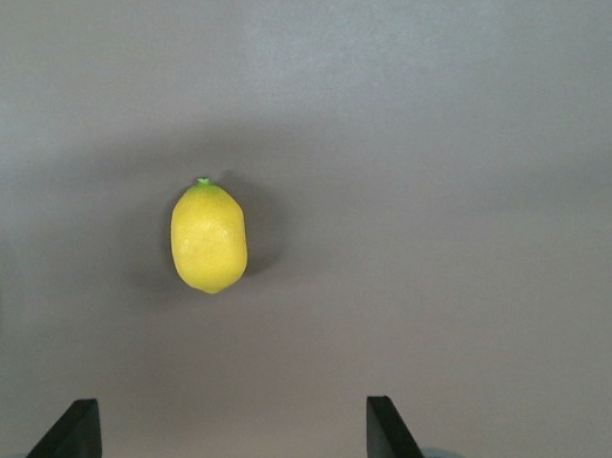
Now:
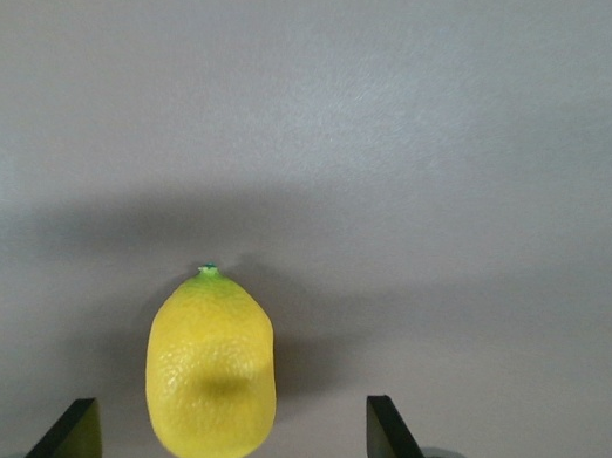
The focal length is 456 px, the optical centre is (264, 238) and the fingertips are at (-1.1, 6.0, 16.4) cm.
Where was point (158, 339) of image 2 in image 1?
[177, 218]
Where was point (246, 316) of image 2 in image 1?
[226, 205]
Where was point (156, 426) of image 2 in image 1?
[177, 266]
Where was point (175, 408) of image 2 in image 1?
[188, 255]
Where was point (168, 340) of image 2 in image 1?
[182, 218]
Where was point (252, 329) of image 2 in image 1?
[230, 212]
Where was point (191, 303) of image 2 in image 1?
[194, 199]
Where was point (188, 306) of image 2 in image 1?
[192, 200]
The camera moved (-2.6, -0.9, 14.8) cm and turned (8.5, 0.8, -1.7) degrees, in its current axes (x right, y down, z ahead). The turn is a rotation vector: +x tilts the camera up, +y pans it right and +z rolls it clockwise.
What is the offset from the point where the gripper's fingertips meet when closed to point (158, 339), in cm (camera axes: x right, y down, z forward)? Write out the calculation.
Same point in image 1: (177, 218)
Lens distortion: small
Corrected for the turn = (177, 218) rotated by (-8.5, -0.8, 1.7) degrees = (170, 283)
Disparity in y = 283 − 339 = -56 px
Pixels from centre = 283 − 238 = 45 px
Depth = (focal length × move down − pixels from centre × move ahead) ÷ disparity = (456 × (-0.9) − 45 × 14.8) ÷ (-56) = (-410.4 − 666) ÷ (-56) = -1076.4 ÷ (-56) = 19.2 cm
Right of the camera = (x − centre x) × depth ÷ focal length = (158 − 264) × 19.2 ÷ 456 = -4.5 cm
Down from the camera = (y − centre y) × depth ÷ focal length = (339 − 238) × 19.2 ÷ 456 = 4.3 cm
From the fingertips = (right, down, depth) − fingertips = (-4.5, 4.3, 19.2) − (-1.1, 6.0, 16.4) = (-3.4, -1.7, 2.8) cm
Would closing now pinch that exact spot? no
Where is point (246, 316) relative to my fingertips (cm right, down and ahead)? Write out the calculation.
Same point in image 1: (226, 205)
Lens distortion: small
Corrected for the turn = (226, 205) rotated by (-8.5, -0.8, 1.7) degrees = (220, 272)
Disparity in y = 272 − 316 = -44 px
Pixels from centre = 272 − 238 = 34 px
Depth = (focal length × move down − pixels from centre × move ahead) ÷ disparity = (456 × (-0.9) − 34 × 14.8) ÷ (-44) = (-410.4 − 503.2) ÷ (-44) = -913.6 ÷ (-44) = 20.8 cm
Right of the camera = (x − centre x) × depth ÷ focal length = (246 − 264) × 20.8 ÷ 456 = -0.8 cm
Down from the camera = (y − centre y) × depth ÷ focal length = (316 − 238) × 20.8 ÷ 456 = 3.6 cm
From the fingertips = (right, down, depth) − fingertips = (-0.8, 3.6, 20.8) − (-1.1, 6.0, 16.4) = (0.3, -2.4, 4.4) cm
Would closing now pinch that exact spot? no
